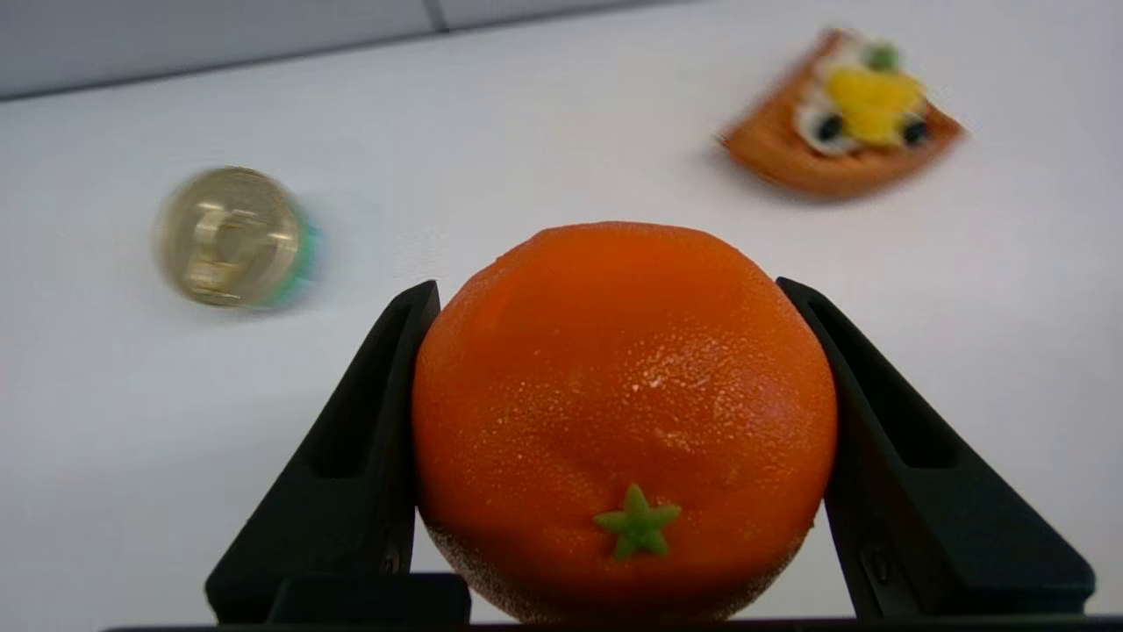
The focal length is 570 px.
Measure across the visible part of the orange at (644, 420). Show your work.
Real size: about 6.2 cm
Opposite edges: (413, 423), (835, 419)
Size in the image = sqrt((835 - 413)^2 + (423 - 419)^2) = 422 px
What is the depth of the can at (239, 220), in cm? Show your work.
Real size: about 6.4 cm
Opposite edges: (229, 306), (246, 168)
Size in the image = sqrt((246 - 229)^2 + (306 - 168)^2) = 139 px
Depth = focal length * real size / size in the image = 570 * 6.4 / 139 = 26.2 cm
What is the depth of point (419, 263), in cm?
29.3
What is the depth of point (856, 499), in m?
0.084
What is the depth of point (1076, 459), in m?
0.286
